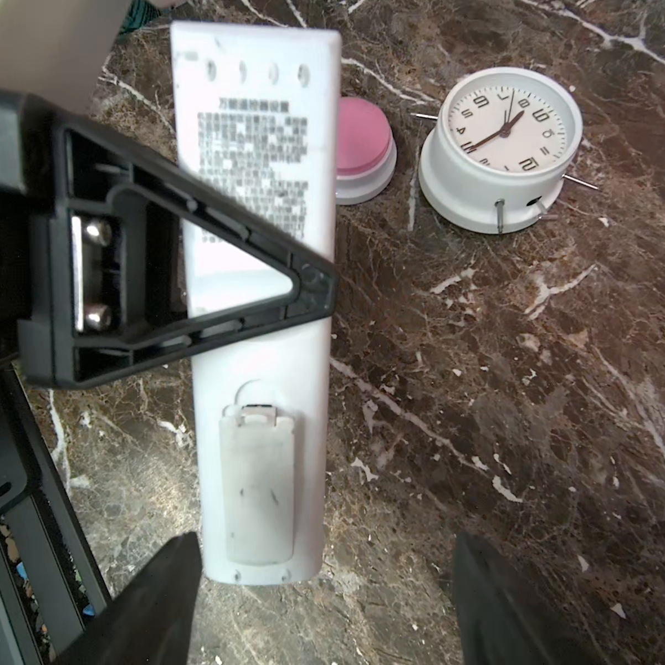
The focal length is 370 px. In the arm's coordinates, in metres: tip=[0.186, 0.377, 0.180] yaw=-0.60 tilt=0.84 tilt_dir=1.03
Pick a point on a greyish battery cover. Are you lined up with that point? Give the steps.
Greyish battery cover: pixel (257, 490)
Where the gripper would land if lowered straight down: (328, 537)
Gap right in the picture ~ -0.024 m
Gap up in the picture ~ 0.015 m
Picture right, in the arm's axes = (cos(yaw), sin(yaw)) = (cos(-0.60), sin(-0.60)) = (0.825, -0.565)
Picture up, in the arm's axes = (-sin(yaw), cos(yaw)) = (0.565, 0.825)
Move = gap right * picture right + gap up * picture up = -0.024 * (0.825, -0.565) + 0.015 * (0.565, 0.825) = (-0.011, 0.026) m
Target = tip + move = (0.186, 0.377) + (-0.011, 0.026) = (0.175, 0.403) m
Distance to move = sqrt((-0.011)**2 + 0.026**2) = 0.028 m
Lined up (within 0.02 m)? 0.028 >= 0.02, so no
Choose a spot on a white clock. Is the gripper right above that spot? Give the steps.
White clock: pixel (506, 130)
Where the gripper would land if lowered straight down: (328, 537)
Gap right in the picture ~ 0.135 m
Gap up in the picture ~ 0.253 m
Picture right, in the arm's axes = (cos(yaw), sin(yaw)) = (cos(-0.60), sin(-0.60)) = (0.825, -0.565)
Picture up, in the arm's axes = (-sin(yaw), cos(yaw)) = (0.565, 0.825)
Move = gap right * picture right + gap up * picture up = 0.135 * (0.825, -0.565) + 0.253 * (0.565, 0.825) = (0.254, 0.132) m
Target = tip + move = (0.186, 0.377) + (0.254, 0.132) = (0.440, 0.509) m
Distance to move = sqrt(0.254**2 + 0.132**2) = 0.286 m
Lined up (within 0.02 m)? 0.286 >= 0.02, so no
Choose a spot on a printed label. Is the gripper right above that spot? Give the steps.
Printed label: pixel (249, 149)
Where the gripper would land if lowered straight down: (328, 537)
Gap right in the picture ~ -0.018 m
Gap up in the picture ~ 0.103 m
Picture right, in the arm's axes = (cos(yaw), sin(yaw)) = (cos(-0.60), sin(-0.60)) = (0.825, -0.565)
Picture up, in the arm's axes = (-sin(yaw), cos(yaw)) = (0.565, 0.825)
Move = gap right * picture right + gap up * picture up = -0.018 * (0.825, -0.565) + 0.103 * (0.565, 0.825) = (0.043, 0.095) m
Target = tip + move = (0.186, 0.377) + (0.043, 0.095) = (0.229, 0.472) m
Distance to move = sqrt(0.043**2 + 0.095**2) = 0.104 m
Lined up (within 0.02 m)? 0.104 >= 0.02, so no
